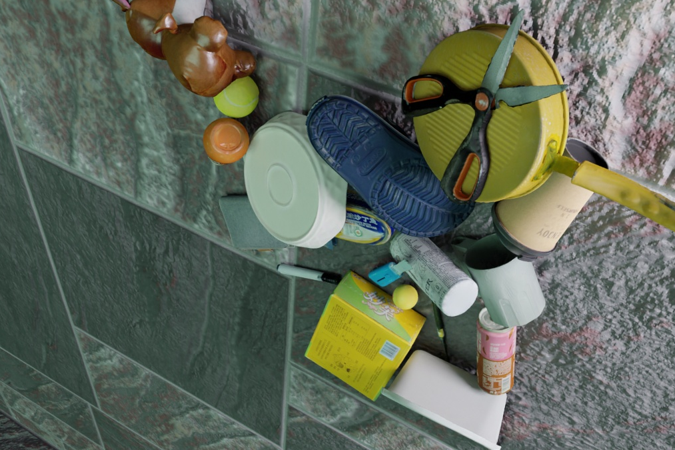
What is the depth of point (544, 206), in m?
0.681
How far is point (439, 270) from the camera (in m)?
0.824
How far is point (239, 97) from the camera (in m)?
0.856
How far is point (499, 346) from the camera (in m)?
0.907
